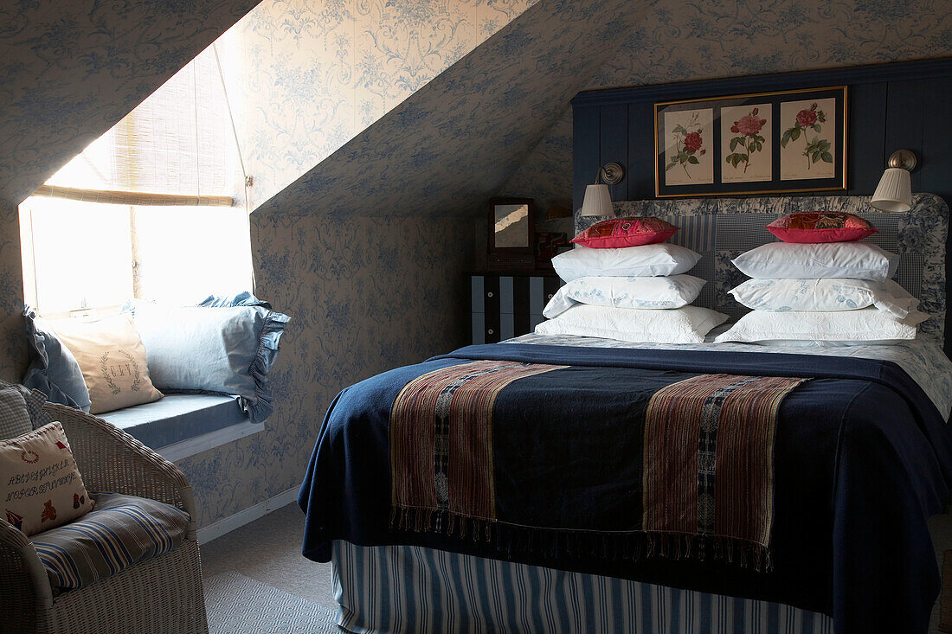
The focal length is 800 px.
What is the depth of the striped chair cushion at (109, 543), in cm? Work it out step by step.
Edges: (45, 569), (183, 510)
Real size ~ 36.6 cm
Size in pixels = sqrt((183 - 45)**2 + (569 - 510)**2) = 150 px
Distance from the camera = focal length * real size / size in pixels = 800 * 36.6 / 150 = 195.2 cm
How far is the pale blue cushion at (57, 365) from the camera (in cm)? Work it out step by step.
Edges: (25, 307), (88, 411)
Real size ~ 38.5 cm
Size in pixels = sqrt((88 - 25)**2 + (411 - 307)**2) = 122 px
Distance from the camera = focal length * real size / size in pixels = 800 * 38.5 / 122 = 252.5 cm
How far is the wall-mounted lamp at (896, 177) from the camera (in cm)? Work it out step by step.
Edges: (897, 149), (890, 212)
Real size ~ 25.2 cm
Size in pixels = sqrt((897 - 890)**2 + (212 - 149)**2) = 63 px
Distance from the camera = focal length * real size / size in pixels = 800 * 25.2 / 63 = 320.0 cm
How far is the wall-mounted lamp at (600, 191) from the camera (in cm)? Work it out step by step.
Edges: (609, 162), (597, 216)
Real size ~ 27.3 cm
Size in pixels = sqrt((609 - 597)**2 + (216 - 162)**2) = 55 px
Distance from the camera = focal length * real size / size in pixels = 800 * 27.3 / 55 = 397.1 cm
